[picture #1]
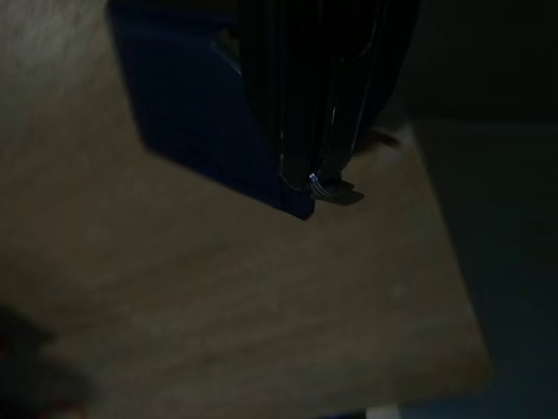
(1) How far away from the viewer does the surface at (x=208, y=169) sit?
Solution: About 0.192 meters.
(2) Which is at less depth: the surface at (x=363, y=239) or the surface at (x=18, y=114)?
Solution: The surface at (x=18, y=114).
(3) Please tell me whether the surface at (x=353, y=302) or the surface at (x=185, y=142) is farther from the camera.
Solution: The surface at (x=353, y=302).
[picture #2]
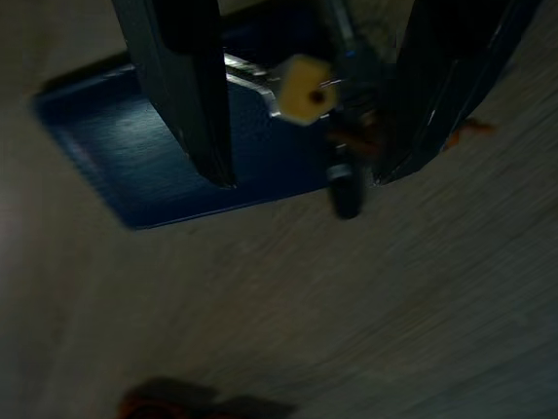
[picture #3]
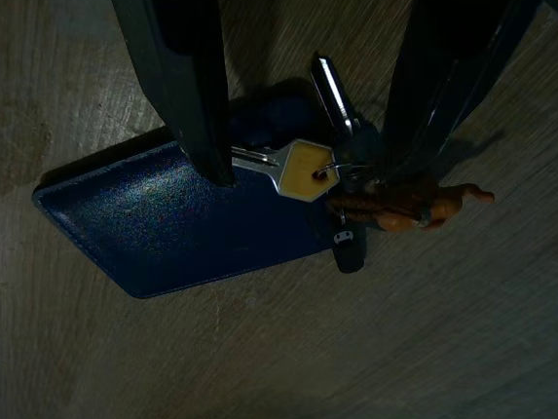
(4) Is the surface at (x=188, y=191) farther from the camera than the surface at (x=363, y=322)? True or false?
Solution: False.
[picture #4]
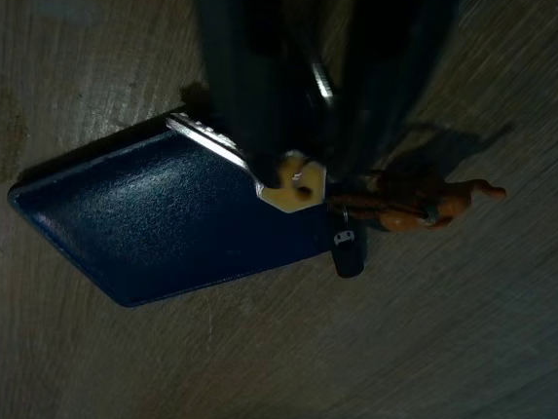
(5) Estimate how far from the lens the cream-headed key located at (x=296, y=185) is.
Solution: About 0.124 meters.
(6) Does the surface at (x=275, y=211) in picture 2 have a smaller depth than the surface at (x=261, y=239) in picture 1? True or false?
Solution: True.
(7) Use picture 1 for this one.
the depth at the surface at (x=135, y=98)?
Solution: About 0.183 meters.
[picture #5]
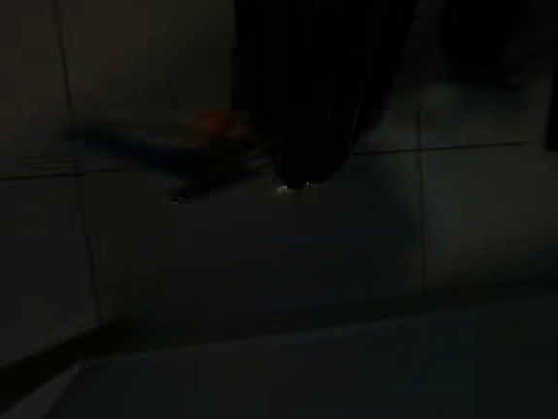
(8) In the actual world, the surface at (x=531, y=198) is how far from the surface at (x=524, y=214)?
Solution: About 0.038 meters.
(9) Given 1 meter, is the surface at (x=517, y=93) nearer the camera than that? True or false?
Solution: True.
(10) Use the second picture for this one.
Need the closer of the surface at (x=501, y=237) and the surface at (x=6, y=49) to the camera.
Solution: The surface at (x=6, y=49).
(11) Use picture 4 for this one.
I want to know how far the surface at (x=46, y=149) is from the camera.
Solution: About 0.122 meters.
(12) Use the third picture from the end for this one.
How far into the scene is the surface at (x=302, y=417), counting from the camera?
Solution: About 0.314 meters.
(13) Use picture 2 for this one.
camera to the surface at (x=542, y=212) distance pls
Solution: About 0.182 meters.
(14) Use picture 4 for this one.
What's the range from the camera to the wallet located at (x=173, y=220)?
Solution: About 0.138 meters.
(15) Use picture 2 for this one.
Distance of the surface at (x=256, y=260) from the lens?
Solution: About 0.208 meters.
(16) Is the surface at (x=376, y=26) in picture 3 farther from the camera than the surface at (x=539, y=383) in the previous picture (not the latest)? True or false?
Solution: False.
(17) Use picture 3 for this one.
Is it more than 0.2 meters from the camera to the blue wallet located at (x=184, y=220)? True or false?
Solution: False.
